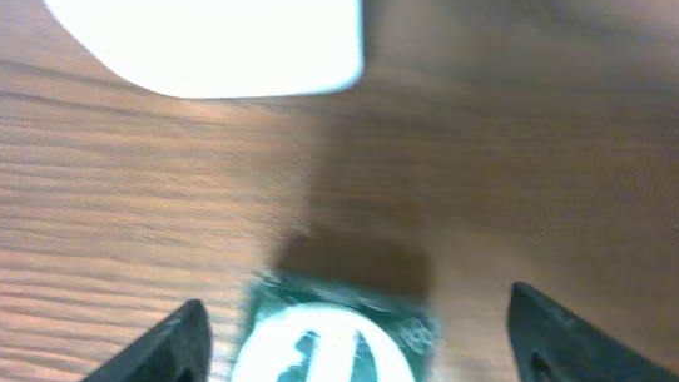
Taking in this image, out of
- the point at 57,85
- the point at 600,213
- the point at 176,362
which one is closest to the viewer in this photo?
the point at 176,362

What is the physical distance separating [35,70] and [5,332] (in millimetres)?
110

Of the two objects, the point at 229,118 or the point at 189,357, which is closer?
the point at 189,357

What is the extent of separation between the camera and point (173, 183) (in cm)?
16.7

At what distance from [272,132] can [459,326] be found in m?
0.104

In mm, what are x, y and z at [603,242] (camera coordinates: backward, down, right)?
(-150, 19, 99)

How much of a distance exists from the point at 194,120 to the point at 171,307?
0.247ft

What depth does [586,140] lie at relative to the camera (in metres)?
0.155

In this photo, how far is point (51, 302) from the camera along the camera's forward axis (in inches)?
6.46

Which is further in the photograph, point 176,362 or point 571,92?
point 571,92

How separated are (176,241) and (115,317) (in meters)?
0.037

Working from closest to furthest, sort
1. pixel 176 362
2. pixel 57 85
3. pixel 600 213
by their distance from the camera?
pixel 176 362
pixel 600 213
pixel 57 85

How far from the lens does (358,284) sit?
0.155 meters

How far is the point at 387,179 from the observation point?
160mm

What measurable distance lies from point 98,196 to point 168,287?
4.9cm

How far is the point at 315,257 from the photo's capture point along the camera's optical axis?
158mm

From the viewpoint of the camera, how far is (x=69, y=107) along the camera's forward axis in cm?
17.5

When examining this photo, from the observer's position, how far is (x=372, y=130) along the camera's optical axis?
163 mm

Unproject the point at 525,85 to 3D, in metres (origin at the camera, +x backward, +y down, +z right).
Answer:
(-0.160, -0.042, 0.075)

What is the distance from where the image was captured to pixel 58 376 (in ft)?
0.525

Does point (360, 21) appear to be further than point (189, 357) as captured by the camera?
Yes

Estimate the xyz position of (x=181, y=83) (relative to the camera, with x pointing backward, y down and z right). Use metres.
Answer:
(-0.165, -0.044, -0.064)
